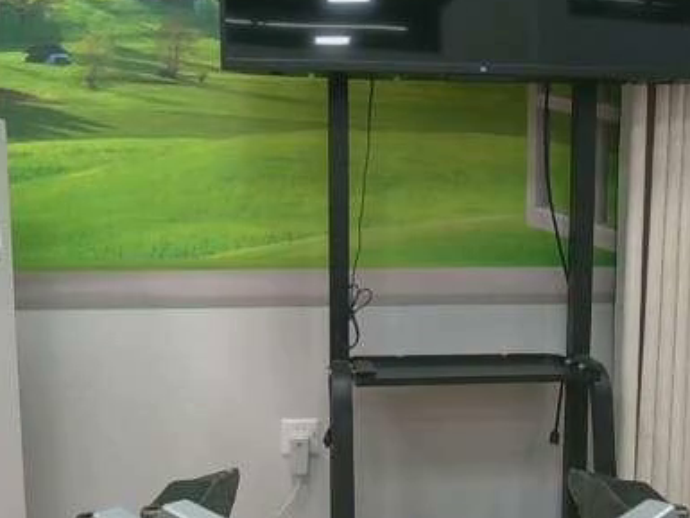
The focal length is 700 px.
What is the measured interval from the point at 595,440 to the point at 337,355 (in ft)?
1.79

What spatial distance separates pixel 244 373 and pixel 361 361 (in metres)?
0.28

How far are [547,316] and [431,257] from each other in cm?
30.2

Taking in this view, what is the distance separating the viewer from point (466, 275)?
1.57 m

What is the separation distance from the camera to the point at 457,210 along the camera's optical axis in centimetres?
156.9

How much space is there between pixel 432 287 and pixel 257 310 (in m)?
0.40

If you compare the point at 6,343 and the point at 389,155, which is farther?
the point at 389,155

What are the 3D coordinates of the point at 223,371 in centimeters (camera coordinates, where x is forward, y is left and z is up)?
(156.8, 27.1, -25.6)

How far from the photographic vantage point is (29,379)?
1558 mm

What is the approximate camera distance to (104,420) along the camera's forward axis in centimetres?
156.5

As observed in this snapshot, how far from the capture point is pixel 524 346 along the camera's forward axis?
5.189 feet

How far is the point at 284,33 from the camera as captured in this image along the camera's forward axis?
129.4 cm

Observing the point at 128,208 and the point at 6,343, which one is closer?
the point at 6,343

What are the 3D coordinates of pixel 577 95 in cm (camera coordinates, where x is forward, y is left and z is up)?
(146.1, -48.2, 33.4)

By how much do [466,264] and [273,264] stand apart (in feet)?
1.41

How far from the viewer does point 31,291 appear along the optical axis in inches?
61.13

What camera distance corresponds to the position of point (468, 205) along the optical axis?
1569mm

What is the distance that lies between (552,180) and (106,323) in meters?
1.04

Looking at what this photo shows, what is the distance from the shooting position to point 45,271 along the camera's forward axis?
155.3cm

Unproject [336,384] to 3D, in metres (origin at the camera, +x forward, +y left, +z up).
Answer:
(1.322, 0.015, -0.240)

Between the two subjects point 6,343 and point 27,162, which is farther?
point 27,162
